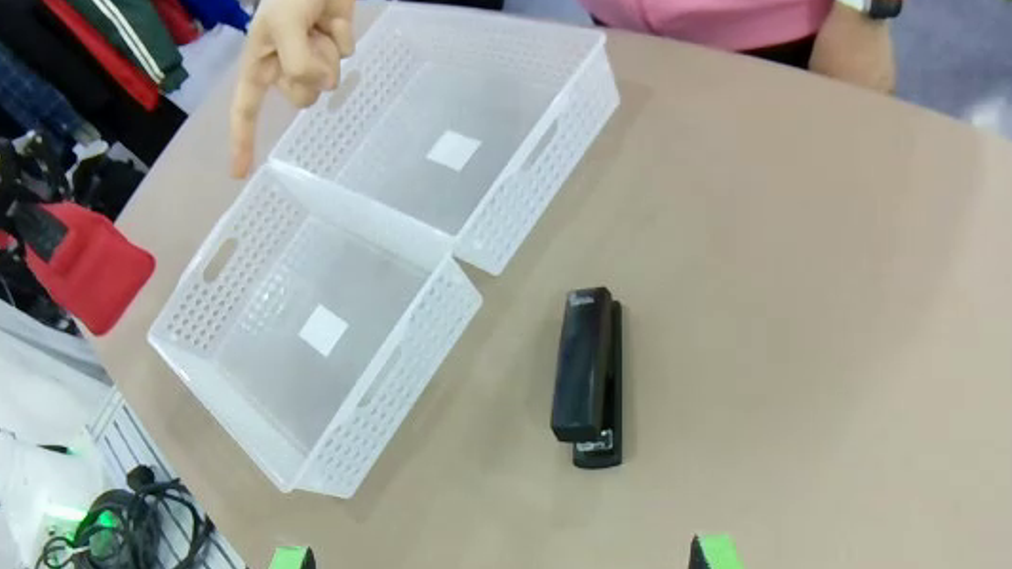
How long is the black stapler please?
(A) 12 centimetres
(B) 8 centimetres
A

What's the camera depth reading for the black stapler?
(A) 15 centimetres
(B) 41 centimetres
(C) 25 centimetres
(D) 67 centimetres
B

